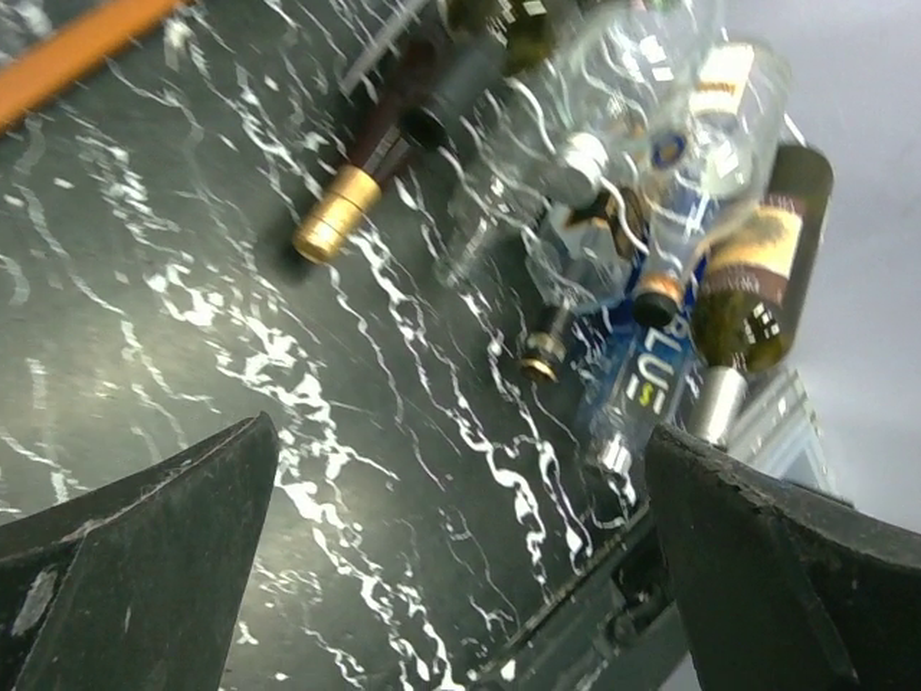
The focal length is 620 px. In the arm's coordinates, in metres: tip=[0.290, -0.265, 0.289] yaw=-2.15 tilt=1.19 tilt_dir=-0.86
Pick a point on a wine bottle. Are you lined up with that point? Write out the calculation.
Wine bottle: at (761, 259)
Going straight down, the gripper lands at: (194, 464)
Gap right in the image ≈ 0.332 m
Gap up in the image ≈ 0.150 m
Image right, in the arm's axes = (cos(yaw), sin(yaw)) = (cos(-2.15), sin(-2.15)) = (-0.547, -0.837)
Image up, in the arm's axes = (-sin(yaw), cos(yaw)) = (0.837, -0.547)
Move = gap right × image right + gap up × image up = 0.332 × (-0.547, -0.837) + 0.150 × (0.837, -0.547) = (-0.056, -0.360) m
Goal = tip + move = (0.290, -0.265) + (-0.056, -0.360) = (0.234, -0.625) m
Length of the move = √((-0.056)² + (-0.360)²) = 0.364 m
Lined up (within 0.02 m)? 0.364 ≥ 0.02, so no
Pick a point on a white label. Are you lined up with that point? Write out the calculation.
White label: at (728, 64)
Going straight down, the gripper lands at: (194, 464)
Gap right in the image ≈ 0.299 m
Gap up in the image ≈ 0.291 m
Image right, in the arm's axes = (cos(yaw), sin(yaw)) = (cos(-2.15), sin(-2.15)) = (-0.547, -0.837)
Image up, in the arm's axes = (-sin(yaw), cos(yaw)) = (0.837, -0.547)
Move = gap right × image right + gap up × image up = 0.299 × (-0.547, -0.837) + 0.291 × (0.837, -0.547) = (0.080, -0.409) m
Goal = tip + move = (0.290, -0.265) + (0.080, -0.409) = (0.370, -0.674) m
Length of the move = √(0.080² + (-0.409)²) = 0.417 m
Lined up (within 0.02 m)? 0.417 ≥ 0.02, so no
